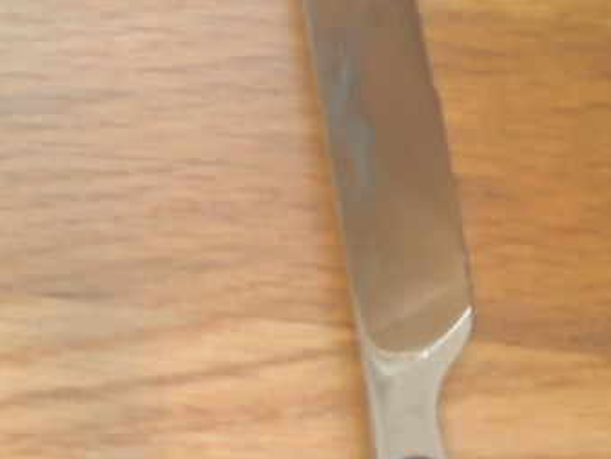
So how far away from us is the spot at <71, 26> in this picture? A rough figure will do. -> 0.16 meters.
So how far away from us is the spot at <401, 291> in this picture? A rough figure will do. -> 0.16 meters.
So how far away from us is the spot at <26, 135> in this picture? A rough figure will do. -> 0.16 meters.
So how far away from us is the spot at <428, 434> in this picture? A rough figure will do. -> 0.16 meters.
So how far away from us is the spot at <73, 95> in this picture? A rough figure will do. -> 0.16 meters.
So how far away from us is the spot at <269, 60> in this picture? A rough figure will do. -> 0.16 meters.
